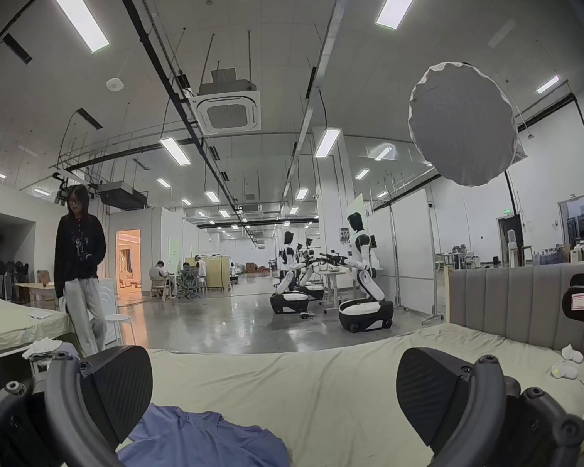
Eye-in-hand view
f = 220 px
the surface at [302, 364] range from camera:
3 ft.
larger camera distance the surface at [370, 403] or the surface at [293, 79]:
The surface at [293, 79].
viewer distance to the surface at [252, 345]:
8 ft.
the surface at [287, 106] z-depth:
19 ft.
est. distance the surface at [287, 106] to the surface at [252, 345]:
20 ft.
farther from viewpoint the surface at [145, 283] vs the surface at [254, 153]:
The surface at [254, 153].
